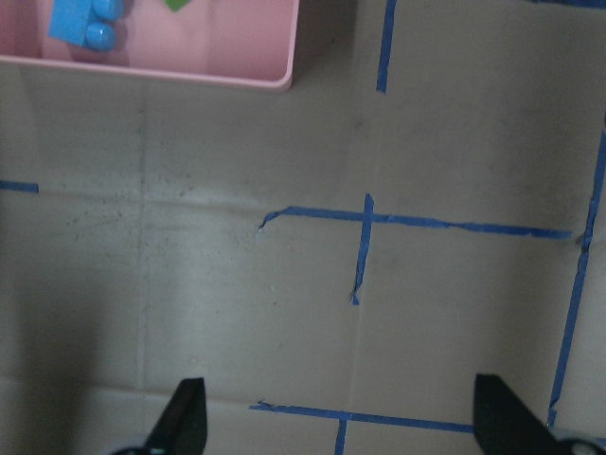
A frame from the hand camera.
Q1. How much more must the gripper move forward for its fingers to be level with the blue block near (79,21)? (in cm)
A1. About 29.8cm

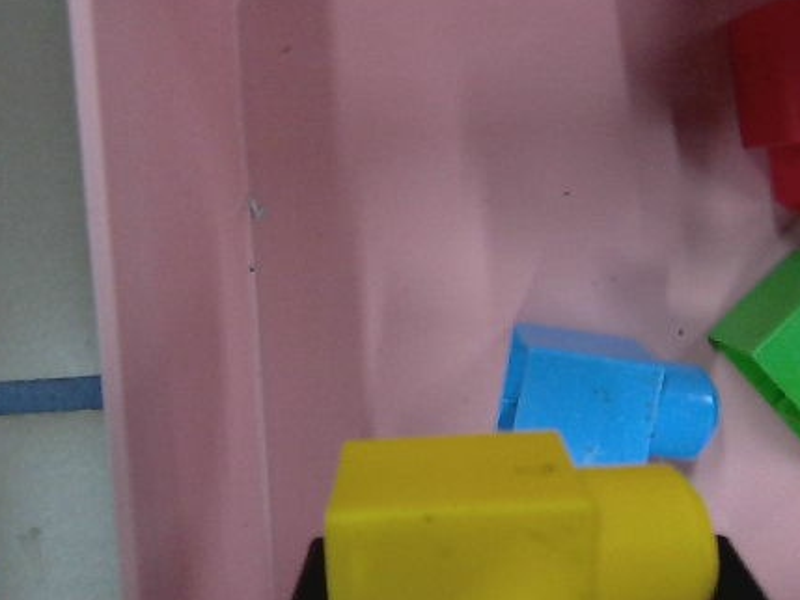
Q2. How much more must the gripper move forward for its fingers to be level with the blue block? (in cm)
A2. About 7.6cm

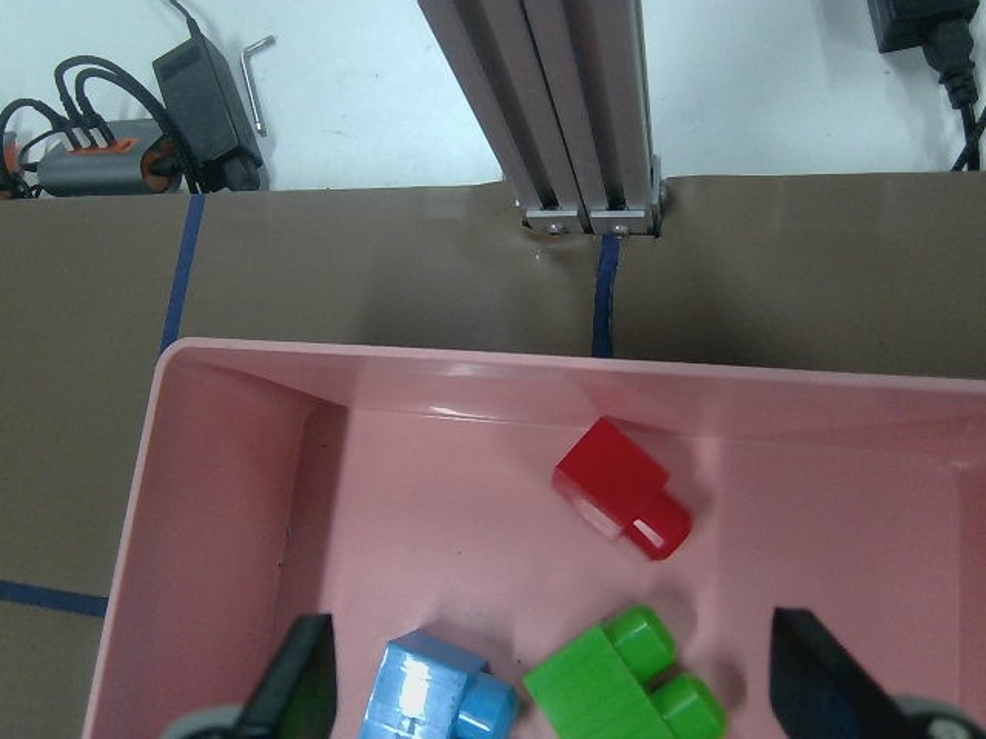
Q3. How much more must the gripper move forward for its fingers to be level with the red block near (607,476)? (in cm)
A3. About 14.4cm

